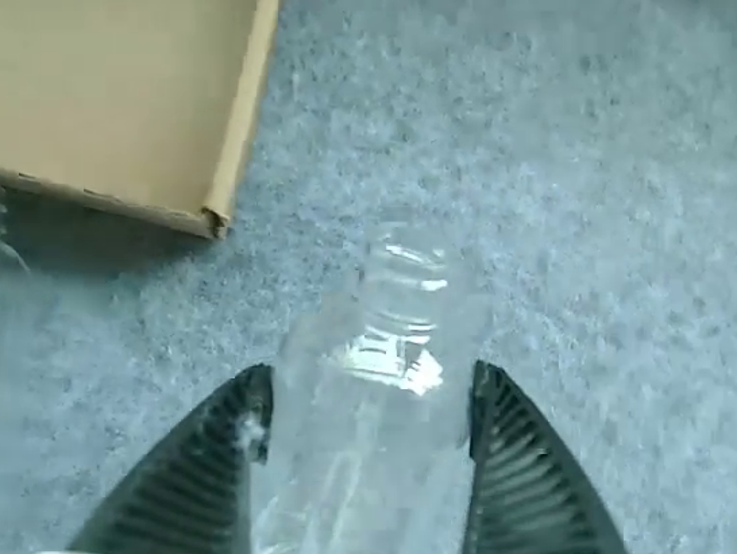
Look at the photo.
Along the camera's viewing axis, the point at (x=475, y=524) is 3.5in out.
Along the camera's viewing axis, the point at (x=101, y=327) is 7.7in out.
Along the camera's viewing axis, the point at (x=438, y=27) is 9.1in out.
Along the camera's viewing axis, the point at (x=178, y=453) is 3.8in out.
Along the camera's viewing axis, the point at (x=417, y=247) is 8.6in out.
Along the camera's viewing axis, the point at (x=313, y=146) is 8.5in out.
